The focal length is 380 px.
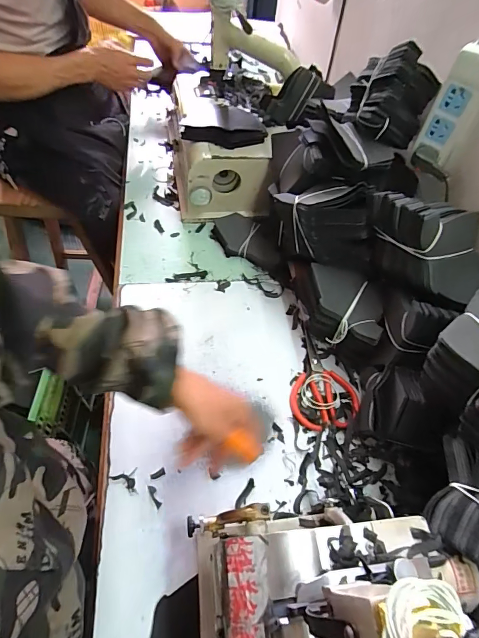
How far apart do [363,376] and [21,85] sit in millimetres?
822

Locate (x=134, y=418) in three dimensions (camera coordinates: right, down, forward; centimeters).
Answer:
(-15.3, 14.7, 56.2)

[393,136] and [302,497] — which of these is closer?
[302,497]

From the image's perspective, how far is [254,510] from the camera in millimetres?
393

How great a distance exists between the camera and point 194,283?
2.368 ft

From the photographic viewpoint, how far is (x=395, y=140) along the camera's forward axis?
61.5 cm

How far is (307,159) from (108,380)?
0.480 meters

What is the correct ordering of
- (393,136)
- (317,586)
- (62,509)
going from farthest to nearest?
1. (393,136)
2. (62,509)
3. (317,586)

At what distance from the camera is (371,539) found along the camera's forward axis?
0.374 meters

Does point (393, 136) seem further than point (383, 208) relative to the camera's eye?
Yes

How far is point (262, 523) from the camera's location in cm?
38.7

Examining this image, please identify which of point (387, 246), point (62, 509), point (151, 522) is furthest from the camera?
point (387, 246)

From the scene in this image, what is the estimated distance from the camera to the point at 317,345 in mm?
663

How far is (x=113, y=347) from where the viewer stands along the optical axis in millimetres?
361

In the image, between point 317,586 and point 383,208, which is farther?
point 383,208

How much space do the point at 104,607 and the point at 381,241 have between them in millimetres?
590

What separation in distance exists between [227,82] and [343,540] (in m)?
0.913

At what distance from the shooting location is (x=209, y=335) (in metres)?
0.663

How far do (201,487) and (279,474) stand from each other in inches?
4.40

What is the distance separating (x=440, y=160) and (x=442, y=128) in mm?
49

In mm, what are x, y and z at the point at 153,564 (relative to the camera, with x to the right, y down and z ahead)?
(-105, 303, 469)

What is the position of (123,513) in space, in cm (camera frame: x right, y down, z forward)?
(-15.1, 25.4, 49.8)

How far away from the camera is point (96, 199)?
0.864 metres
